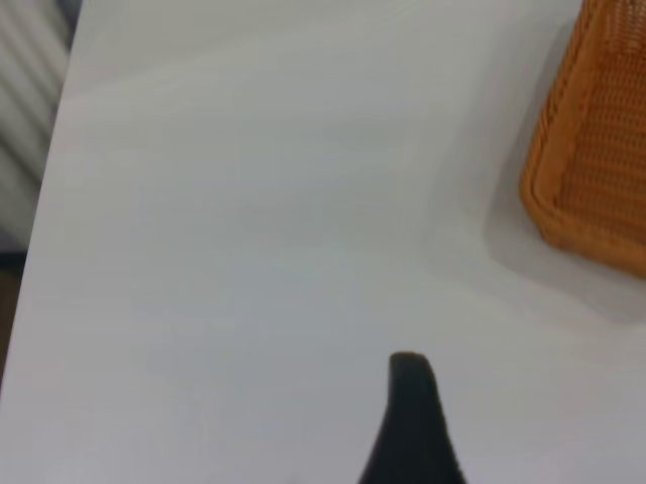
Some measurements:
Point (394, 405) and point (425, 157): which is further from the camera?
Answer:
point (425, 157)
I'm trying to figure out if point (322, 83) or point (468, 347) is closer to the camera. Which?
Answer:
point (468, 347)
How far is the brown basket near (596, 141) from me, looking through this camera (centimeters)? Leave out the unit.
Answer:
57.3
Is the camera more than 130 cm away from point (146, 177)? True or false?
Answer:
False
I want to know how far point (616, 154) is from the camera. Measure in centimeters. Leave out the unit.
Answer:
56.6
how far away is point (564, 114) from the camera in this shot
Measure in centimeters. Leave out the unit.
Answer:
52.3
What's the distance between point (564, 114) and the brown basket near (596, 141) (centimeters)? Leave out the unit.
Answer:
7.0
